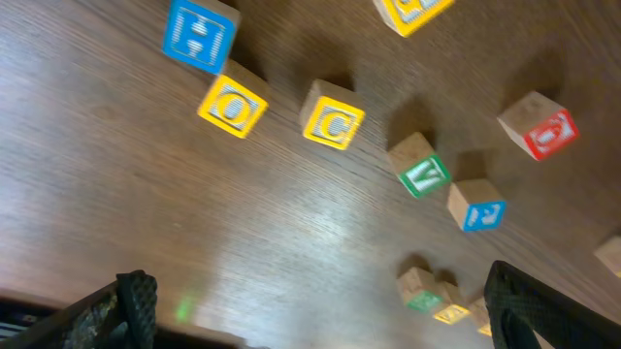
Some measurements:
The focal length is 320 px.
- Would shifting the blue-faced cube at (204, 20) to the left, in the camera's view, reduce its clearance from the wooden cube at (423, 174)?
- no
- Imagine a barrier running down the left edge of the frame. Which would be nearer to it sideways, the wooden cube at (423, 174) or the blue-faced cube at (204, 20)?
- the blue-faced cube
